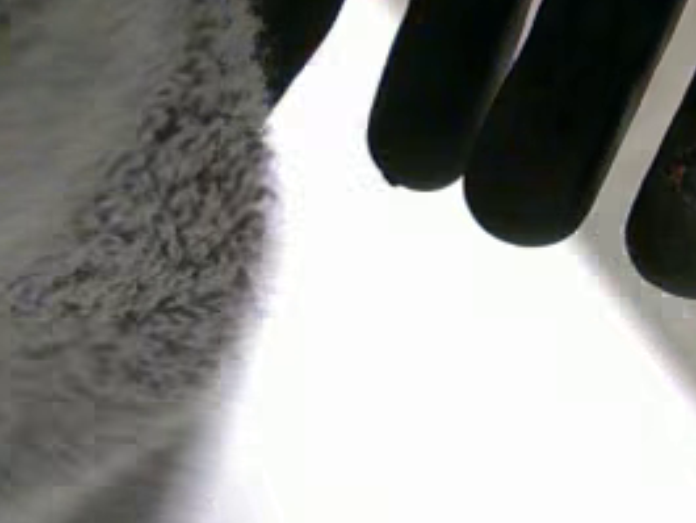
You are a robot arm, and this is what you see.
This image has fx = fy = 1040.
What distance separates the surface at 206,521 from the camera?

Approximately 11.6 in.

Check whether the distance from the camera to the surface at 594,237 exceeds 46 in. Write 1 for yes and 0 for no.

0

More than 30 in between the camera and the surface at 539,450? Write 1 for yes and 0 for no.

0

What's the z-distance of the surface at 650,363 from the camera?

Approximately 26.2 in.

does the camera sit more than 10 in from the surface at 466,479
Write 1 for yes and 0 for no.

1

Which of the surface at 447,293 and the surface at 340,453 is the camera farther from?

The surface at 447,293.

